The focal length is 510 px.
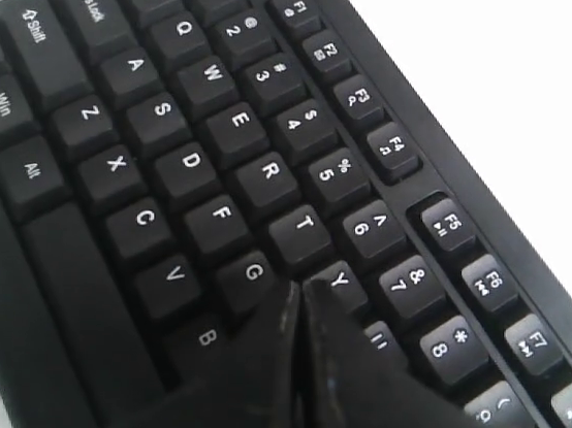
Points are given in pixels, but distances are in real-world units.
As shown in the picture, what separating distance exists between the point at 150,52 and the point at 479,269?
12.0 cm

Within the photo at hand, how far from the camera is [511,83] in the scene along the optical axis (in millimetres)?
190

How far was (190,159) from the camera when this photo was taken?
5.86 inches

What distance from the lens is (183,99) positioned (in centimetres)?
15.6

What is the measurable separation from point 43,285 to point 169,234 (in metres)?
0.036

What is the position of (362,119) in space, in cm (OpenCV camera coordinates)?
(2.4, -2.9, 15.5)

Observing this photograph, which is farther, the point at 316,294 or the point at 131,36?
the point at 131,36

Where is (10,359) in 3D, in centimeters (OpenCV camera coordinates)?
(-7.2, 3.8, 13.6)

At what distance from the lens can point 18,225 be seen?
0.146 meters

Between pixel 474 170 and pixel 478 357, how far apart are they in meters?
0.054

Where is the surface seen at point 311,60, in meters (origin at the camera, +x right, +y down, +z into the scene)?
(0.008, -0.049, 0.160)

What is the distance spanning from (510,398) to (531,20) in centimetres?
14.6

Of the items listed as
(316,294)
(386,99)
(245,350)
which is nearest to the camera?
(245,350)

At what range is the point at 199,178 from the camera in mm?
147

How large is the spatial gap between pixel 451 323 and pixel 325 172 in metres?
0.054

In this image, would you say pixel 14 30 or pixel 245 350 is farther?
pixel 14 30

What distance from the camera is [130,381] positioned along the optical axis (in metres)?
0.131

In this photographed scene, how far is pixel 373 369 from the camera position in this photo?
0.077 meters

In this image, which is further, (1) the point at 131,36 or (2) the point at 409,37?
(2) the point at 409,37

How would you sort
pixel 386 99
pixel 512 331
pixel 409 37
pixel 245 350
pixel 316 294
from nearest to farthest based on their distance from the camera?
pixel 245 350
pixel 316 294
pixel 512 331
pixel 386 99
pixel 409 37

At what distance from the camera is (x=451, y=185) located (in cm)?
15.1

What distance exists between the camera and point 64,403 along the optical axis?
0.433 feet

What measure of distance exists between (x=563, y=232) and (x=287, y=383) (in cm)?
13.9
